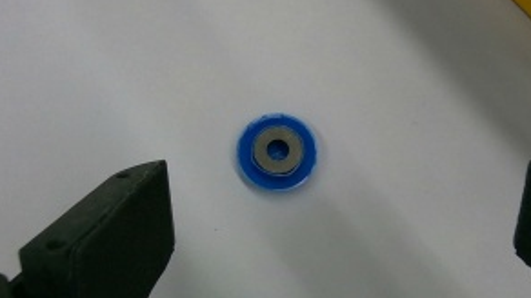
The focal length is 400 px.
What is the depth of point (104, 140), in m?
0.148
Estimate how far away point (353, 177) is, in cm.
15.2
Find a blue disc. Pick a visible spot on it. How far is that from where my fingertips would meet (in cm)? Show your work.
Where the fingertips would meet: pixel (339, 175), depth ~ 11.2 cm
Blue disc: pixel (275, 146), depth ~ 15.1 cm
Forward = object depth - fingertip depth = 15.1 - 11.2 = 3.9 cm
Right of the fingertips ~ -2.1 cm
Down from the fingertips ~ -0.9 cm
Total distance = sqrt(forward**2 + right**2 + down**2) = sqrt(3.9**2 + (-2.1)**2 + (-0.9)**2) = 4.5 cm
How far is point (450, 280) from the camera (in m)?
0.144
